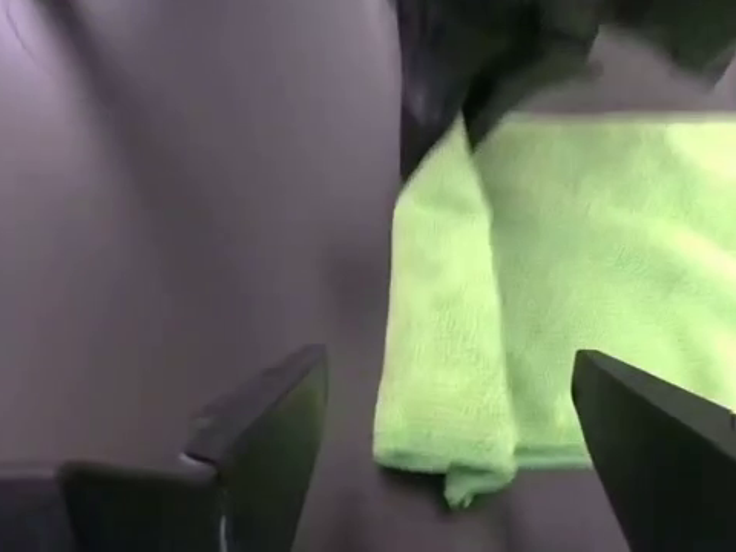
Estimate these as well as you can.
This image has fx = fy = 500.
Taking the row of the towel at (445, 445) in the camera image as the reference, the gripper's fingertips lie above it.
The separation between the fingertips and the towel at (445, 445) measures 5.4 centimeters.
